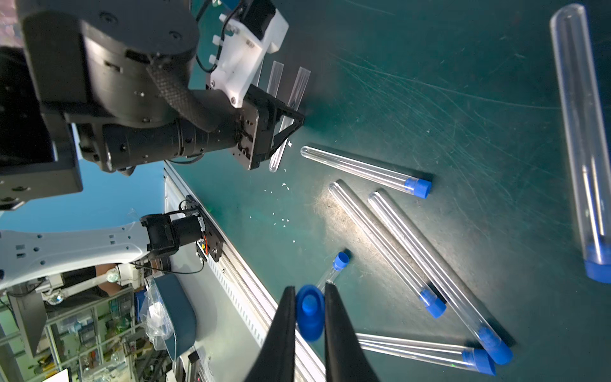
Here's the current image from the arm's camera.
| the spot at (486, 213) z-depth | 7 inches |
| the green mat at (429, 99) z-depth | 8 inches |
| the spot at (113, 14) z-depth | 4 inches |
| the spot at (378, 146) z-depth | 9 inches |
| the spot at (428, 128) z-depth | 8 inches |
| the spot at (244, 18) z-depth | 7 inches |
